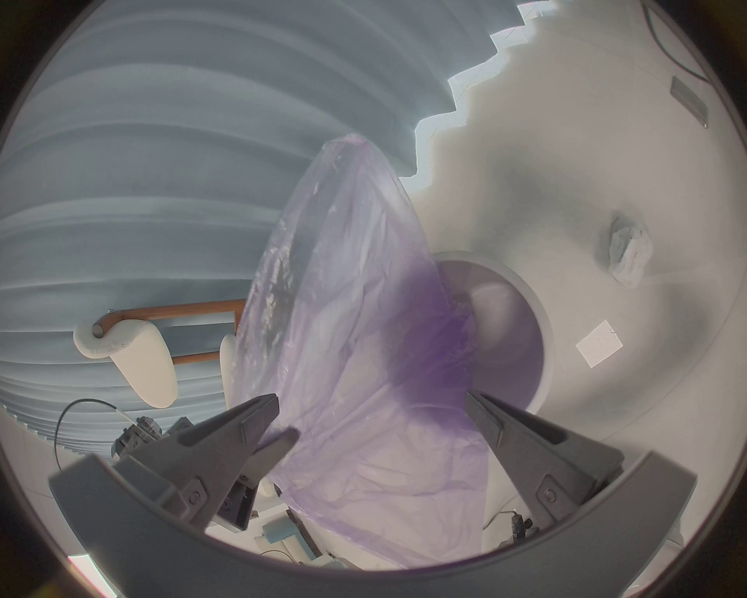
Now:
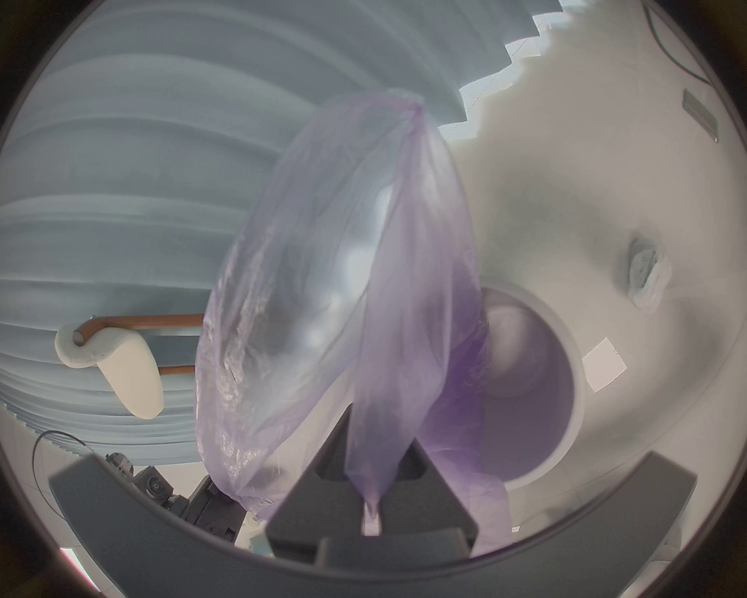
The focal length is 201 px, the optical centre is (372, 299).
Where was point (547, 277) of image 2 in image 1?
[532, 255]
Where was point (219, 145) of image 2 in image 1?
[224, 145]
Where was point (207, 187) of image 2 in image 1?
[215, 184]
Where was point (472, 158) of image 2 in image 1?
[461, 146]
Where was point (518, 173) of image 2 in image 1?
[505, 159]
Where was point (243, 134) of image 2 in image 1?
[245, 133]
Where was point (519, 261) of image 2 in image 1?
[506, 241]
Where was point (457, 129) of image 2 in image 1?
[447, 118]
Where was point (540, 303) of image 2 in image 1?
[527, 279]
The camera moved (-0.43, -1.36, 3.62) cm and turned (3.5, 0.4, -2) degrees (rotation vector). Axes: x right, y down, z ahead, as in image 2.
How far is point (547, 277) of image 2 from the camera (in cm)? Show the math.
Match in image 1: (532, 255)
Lens distortion: too large to triangulate
Estimated depth ≈ 27.5 cm
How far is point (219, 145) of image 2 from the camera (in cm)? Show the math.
Match in image 1: (224, 145)
Lens distortion: too large to triangulate
Estimated depth ≈ 22.9 cm
